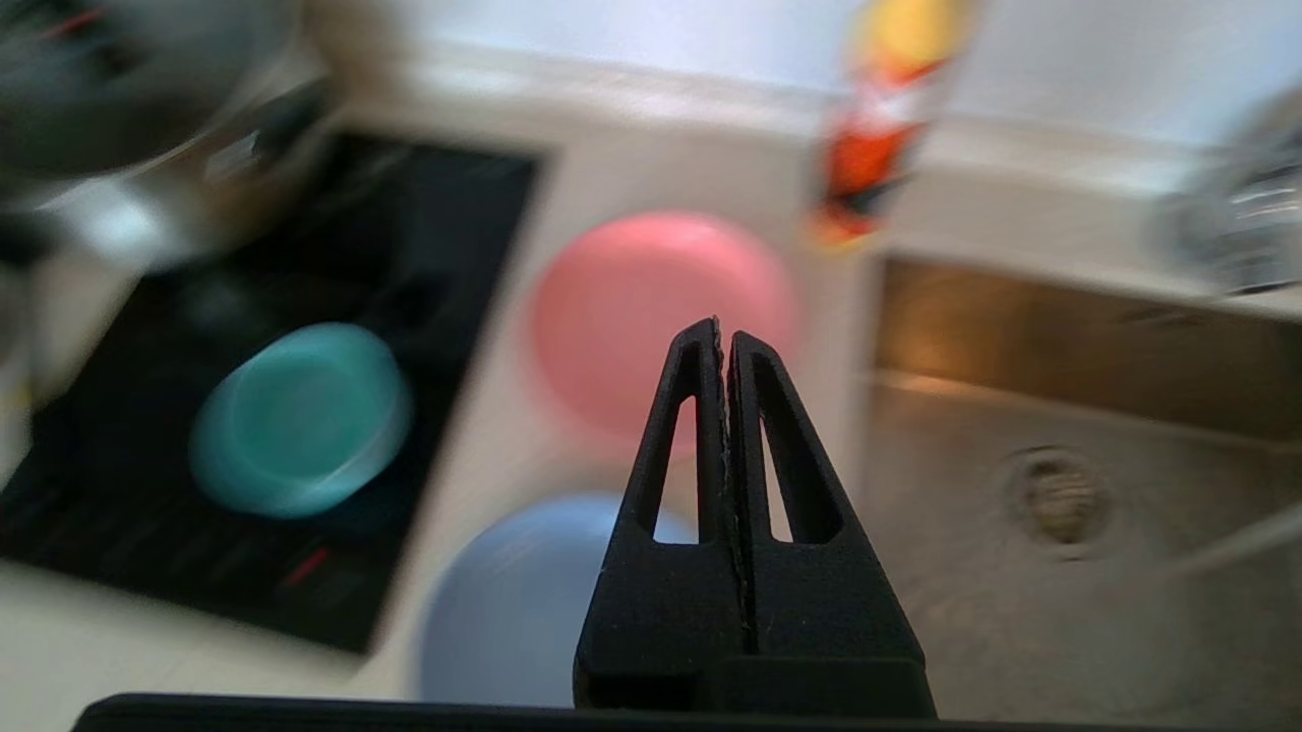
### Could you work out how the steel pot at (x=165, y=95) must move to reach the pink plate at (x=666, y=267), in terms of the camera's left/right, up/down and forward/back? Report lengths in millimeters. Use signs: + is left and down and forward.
(-406, 139, 17)

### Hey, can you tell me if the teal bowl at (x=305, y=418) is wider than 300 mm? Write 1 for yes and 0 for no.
0

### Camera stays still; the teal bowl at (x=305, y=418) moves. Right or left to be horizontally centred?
right

